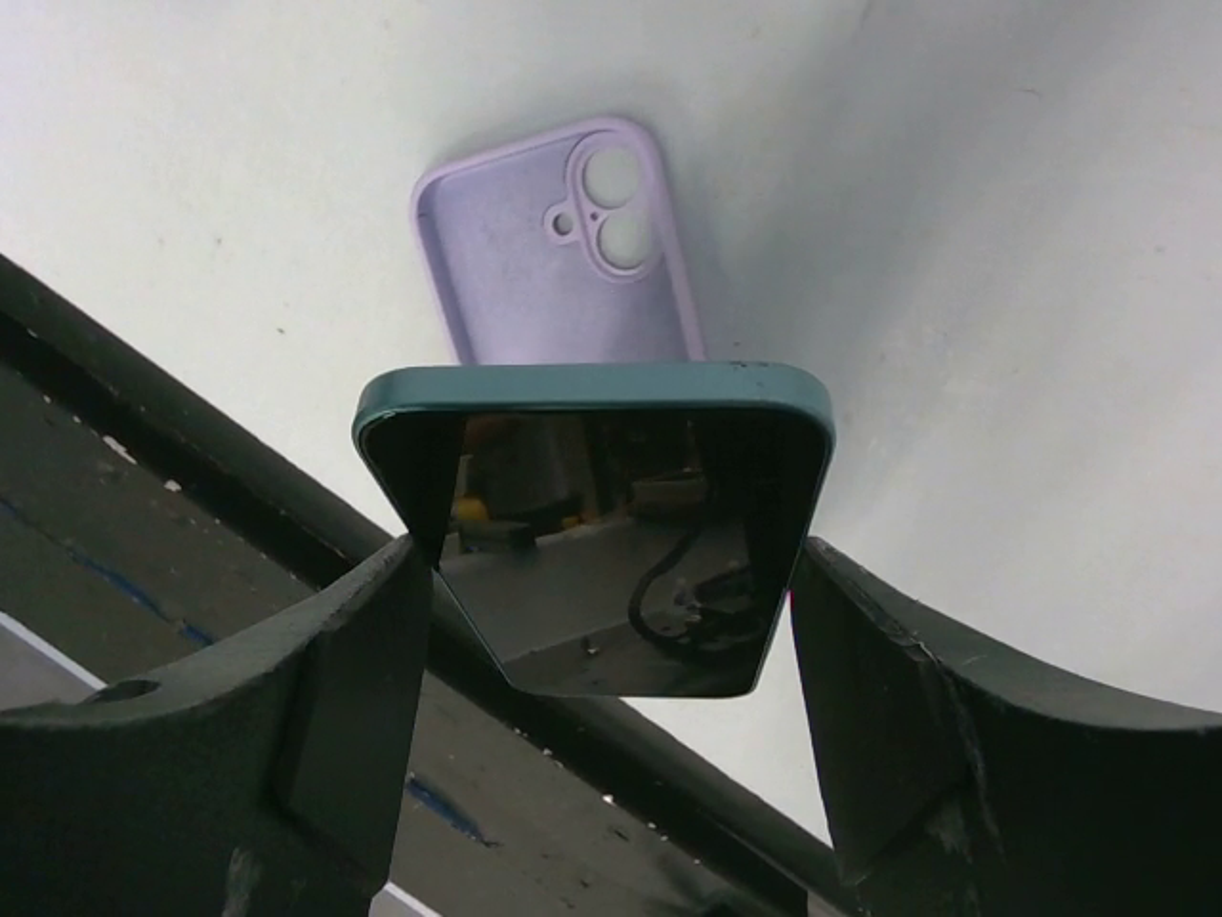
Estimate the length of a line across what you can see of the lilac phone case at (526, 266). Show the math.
True size: about 7.7 cm
Edge pixels: (435, 288), (675, 232)
Apparent size = sqrt((675 - 435)^2 + (288 - 232)^2) = 246 px
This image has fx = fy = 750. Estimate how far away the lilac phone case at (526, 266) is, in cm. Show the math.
Depth = focal length * true size / apparent size = 750 * 7.7 / 246 = 23.5 cm
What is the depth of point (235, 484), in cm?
29.2
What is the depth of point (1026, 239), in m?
0.194
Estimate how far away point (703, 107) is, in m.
0.200
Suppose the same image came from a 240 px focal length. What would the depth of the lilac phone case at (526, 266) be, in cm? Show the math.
Depth = focal length * true size / apparent size = 240 * 7.7 / 246 = 7.5 cm
